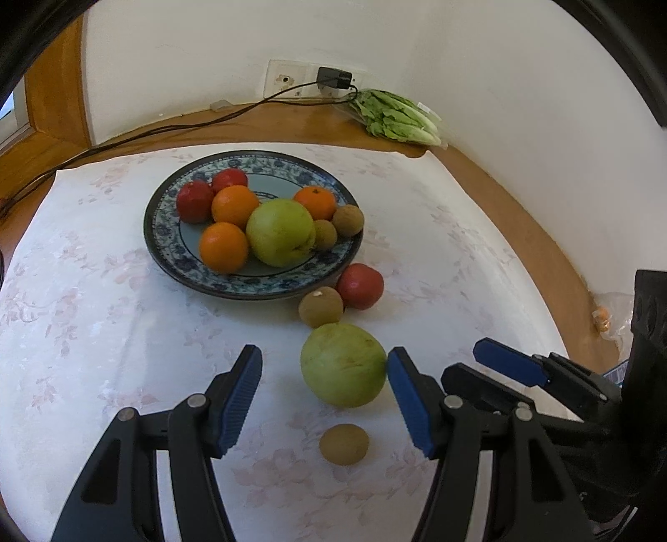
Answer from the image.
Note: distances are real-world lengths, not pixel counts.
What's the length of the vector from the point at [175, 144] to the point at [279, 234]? 26.4 centimetres
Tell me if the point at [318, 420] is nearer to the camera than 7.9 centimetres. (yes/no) No
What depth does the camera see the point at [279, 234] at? 14.6 centimetres
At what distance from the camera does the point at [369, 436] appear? 13.0 centimetres
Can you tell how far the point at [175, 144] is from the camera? 26.4 centimetres
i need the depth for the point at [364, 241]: 22.0 centimetres
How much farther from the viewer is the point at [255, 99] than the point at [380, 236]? 15.9 centimetres
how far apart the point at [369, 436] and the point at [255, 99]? 54.5 centimetres
